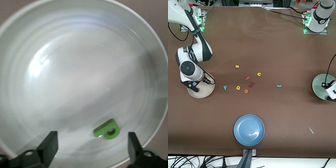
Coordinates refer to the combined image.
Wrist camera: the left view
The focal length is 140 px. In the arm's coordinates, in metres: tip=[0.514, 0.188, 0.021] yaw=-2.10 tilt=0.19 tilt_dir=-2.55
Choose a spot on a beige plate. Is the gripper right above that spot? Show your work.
Beige plate: at (18, 40)
Going straight down, the gripper lands at: (92, 128)
Offset right in the picture ≈ -0.069 m
Offset up in the picture ≈ 0.107 m
Picture right, in the arm's axes = (cos(yaw), sin(yaw)) = (cos(-2.10), sin(-2.10)) = (-0.505, -0.863)
Picture up, in the arm's axes = (-sin(yaw), cos(yaw)) = (0.863, -0.505)
Move = offset right × picture right + offset up × picture up = -0.069 × (-0.505, -0.863) + 0.107 × (0.863, -0.505) = (0.127, 0.006) m
Goal = tip + move = (0.514, 0.188) + (0.127, 0.006) = (0.641, 0.194) m
Distance to move = √(0.127² + 0.006²) = 0.127 m
Lined up (within 0.02 m)? 0.127 ≥ 0.02, so no
